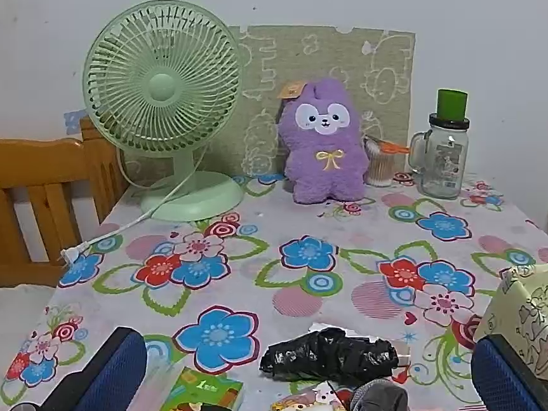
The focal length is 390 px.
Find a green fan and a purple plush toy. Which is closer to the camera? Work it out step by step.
Green fan: at (163, 66), depth ≈ 43.9 cm
Purple plush toy: at (319, 126), depth ≈ 63.1 cm
Depths: 43.9 < 63.1
Closer: green fan
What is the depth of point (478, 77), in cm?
71.9
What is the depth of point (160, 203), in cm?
58.8
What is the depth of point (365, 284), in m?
0.447
